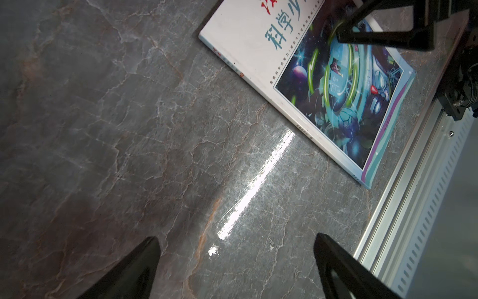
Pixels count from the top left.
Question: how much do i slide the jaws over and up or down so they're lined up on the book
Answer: Right 4.9 in, then up 2.3 in.

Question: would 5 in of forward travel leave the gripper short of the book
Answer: Yes.

